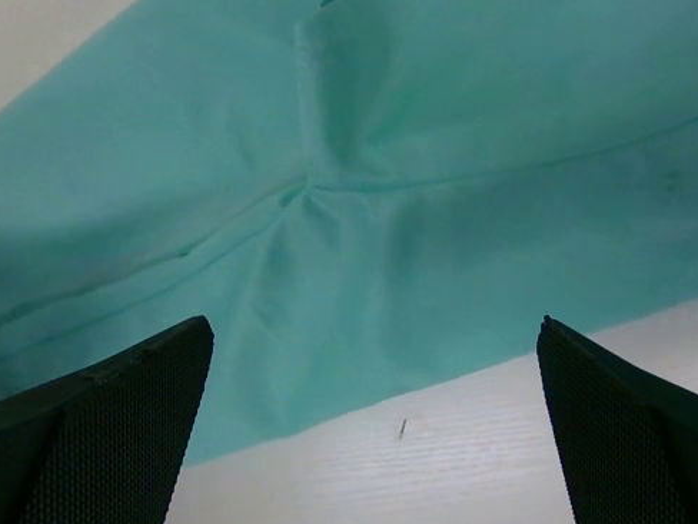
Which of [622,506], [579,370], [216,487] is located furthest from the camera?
[216,487]

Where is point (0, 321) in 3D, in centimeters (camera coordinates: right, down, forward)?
(-19.6, 3.3, 33.0)

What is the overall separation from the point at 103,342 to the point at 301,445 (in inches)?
4.77

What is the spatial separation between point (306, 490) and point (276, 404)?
0.050 metres

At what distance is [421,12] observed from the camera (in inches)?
8.73

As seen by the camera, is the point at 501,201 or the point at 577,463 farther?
the point at 501,201

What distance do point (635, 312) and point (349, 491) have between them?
16.3cm

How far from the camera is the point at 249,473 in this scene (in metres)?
0.301

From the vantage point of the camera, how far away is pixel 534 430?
9.56 inches

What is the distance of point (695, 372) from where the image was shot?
21.5 cm

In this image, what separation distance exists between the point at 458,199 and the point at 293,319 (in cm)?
9.6

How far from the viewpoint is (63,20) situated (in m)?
0.279

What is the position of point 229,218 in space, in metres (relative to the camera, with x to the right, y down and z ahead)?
(-0.055, -0.020, 0.264)

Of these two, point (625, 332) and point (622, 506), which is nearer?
point (622, 506)

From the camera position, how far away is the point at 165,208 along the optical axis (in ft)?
0.899

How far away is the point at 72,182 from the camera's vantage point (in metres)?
0.292

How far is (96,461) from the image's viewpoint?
98 mm

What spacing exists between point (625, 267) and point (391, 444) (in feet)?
0.445

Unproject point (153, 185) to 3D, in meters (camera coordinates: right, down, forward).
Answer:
(-0.092, -0.036, 0.275)

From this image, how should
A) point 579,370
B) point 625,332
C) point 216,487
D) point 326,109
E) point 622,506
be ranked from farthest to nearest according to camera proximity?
1. point 216,487
2. point 326,109
3. point 625,332
4. point 579,370
5. point 622,506

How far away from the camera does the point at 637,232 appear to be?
20.8 cm

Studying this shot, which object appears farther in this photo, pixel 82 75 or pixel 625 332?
pixel 82 75

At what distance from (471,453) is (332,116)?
0.537 ft
